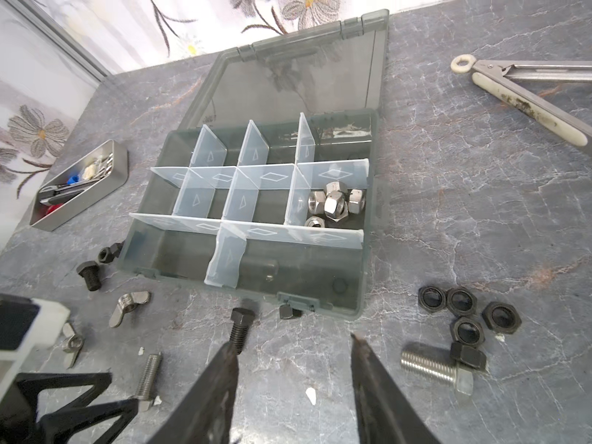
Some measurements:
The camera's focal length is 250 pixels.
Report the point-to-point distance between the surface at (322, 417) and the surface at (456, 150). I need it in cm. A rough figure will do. The distance from the surface at (322, 417) to the surface at (456, 150) is 28 centimeters.
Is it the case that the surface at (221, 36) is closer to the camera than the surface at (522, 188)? no
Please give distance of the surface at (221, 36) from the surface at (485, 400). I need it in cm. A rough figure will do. Going straight from the surface at (221, 36) to the surface at (485, 400) covers 64 centimeters.
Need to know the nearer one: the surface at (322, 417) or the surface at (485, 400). Of the surface at (322, 417) and the surface at (485, 400), the shallower in depth is the surface at (485, 400).
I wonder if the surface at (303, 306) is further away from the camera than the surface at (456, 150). no
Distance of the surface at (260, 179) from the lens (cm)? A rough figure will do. The distance between the lens and the surface at (260, 179) is 30 centimeters.
